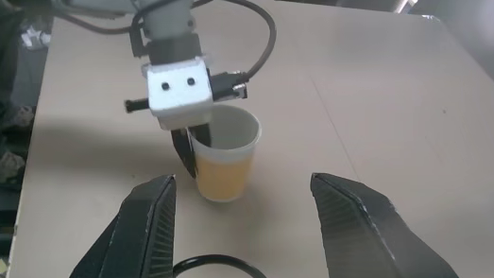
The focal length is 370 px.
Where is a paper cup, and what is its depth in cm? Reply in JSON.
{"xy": [223, 158], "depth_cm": 34.6}
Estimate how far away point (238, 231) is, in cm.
38.8
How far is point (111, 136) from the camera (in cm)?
44.2
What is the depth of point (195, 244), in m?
0.37
